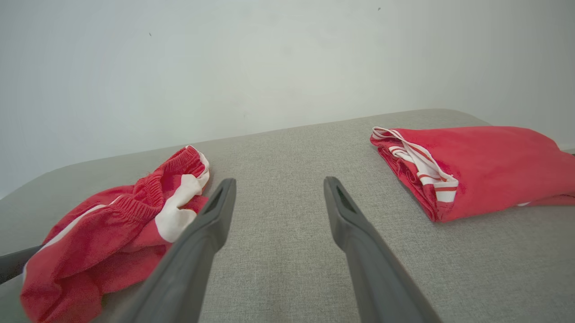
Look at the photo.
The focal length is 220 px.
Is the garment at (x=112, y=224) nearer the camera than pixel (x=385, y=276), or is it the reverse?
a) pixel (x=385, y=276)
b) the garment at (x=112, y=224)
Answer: a) pixel (x=385, y=276)
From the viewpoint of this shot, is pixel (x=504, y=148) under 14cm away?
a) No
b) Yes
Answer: a) No
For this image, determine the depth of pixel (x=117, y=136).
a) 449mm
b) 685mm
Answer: b) 685mm
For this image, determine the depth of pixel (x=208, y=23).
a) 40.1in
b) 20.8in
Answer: b) 20.8in
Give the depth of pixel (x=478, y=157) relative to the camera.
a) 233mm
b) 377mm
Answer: a) 233mm
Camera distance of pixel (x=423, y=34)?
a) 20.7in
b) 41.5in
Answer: a) 20.7in
